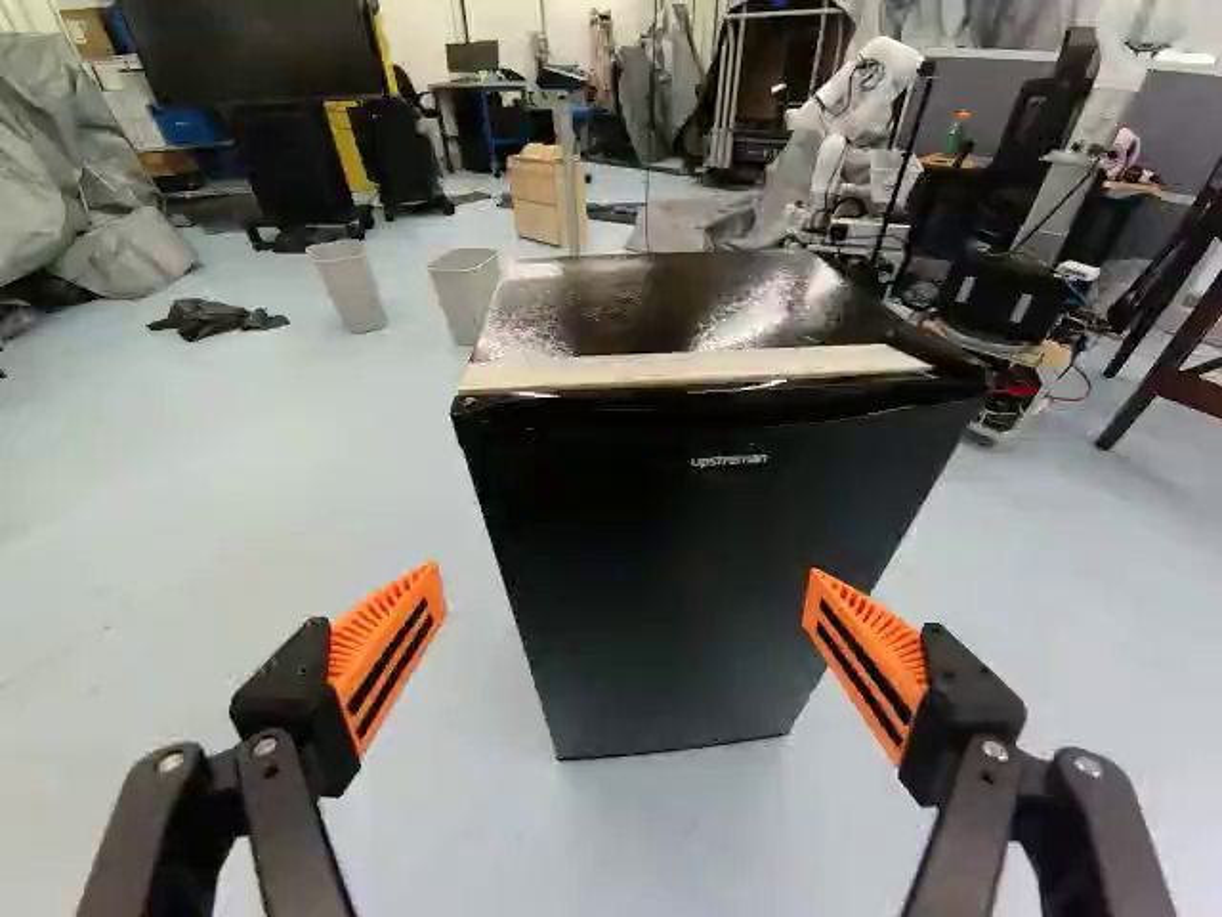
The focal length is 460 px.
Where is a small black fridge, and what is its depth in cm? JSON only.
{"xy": [707, 554], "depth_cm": 51.1}
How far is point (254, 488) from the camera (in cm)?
149.2
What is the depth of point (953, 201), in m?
2.276
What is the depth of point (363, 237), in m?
3.881
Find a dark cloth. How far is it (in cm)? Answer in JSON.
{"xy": [218, 321], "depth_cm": 241.3}
